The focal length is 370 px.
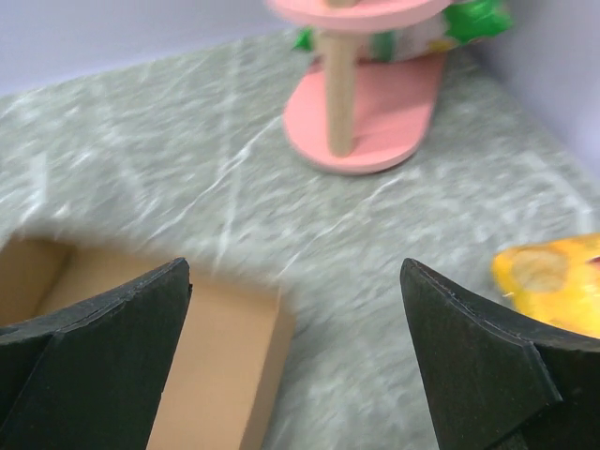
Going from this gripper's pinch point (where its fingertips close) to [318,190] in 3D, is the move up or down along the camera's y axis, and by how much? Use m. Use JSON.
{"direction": "up", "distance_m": 0.056}

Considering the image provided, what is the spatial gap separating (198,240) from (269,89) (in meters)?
0.267

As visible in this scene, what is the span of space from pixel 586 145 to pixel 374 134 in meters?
0.270

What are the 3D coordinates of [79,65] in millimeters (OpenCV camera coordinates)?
(-378, -262, 604)

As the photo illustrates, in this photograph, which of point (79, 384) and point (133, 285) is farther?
point (133, 285)

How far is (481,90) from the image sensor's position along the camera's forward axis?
20.24 inches

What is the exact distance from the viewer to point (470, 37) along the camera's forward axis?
0.438 m

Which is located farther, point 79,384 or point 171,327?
point 171,327

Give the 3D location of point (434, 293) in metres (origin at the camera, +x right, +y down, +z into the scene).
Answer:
(0.038, 0.021, 0.110)

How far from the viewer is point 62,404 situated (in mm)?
74

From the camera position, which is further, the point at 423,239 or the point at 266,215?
the point at 266,215

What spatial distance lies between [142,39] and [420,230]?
0.543 m

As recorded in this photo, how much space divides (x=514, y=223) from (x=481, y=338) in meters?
0.362

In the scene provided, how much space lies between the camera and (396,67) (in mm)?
508

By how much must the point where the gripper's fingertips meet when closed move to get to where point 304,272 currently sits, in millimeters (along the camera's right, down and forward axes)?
(2, 32, 228)

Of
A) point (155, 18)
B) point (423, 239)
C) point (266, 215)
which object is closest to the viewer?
point (423, 239)

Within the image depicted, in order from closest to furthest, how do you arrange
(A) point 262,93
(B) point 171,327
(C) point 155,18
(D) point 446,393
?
(D) point 446,393 < (B) point 171,327 < (A) point 262,93 < (C) point 155,18

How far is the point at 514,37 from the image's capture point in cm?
51.1

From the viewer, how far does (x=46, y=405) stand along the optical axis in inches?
2.73

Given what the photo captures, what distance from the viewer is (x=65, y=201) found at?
17.89 inches

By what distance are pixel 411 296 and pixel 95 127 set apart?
0.550 meters

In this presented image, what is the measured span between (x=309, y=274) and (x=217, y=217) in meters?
0.131

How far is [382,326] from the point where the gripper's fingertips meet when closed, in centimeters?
21.9

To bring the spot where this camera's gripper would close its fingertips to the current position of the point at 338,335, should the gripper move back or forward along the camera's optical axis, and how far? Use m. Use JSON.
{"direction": "forward", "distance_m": 0.190}

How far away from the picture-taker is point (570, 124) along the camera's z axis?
0.469 meters

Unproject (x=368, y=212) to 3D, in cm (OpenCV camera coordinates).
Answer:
(6.9, -1.2, 41.2)

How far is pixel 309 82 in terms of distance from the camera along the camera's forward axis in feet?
1.652
